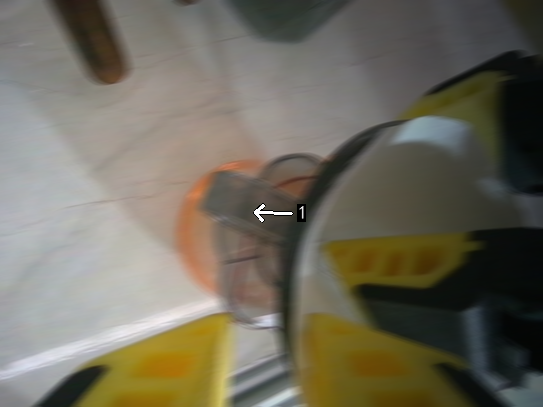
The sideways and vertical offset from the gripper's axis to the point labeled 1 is zero centimetres to the left and three centimetres up.
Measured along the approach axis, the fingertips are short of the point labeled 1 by two centimetres.
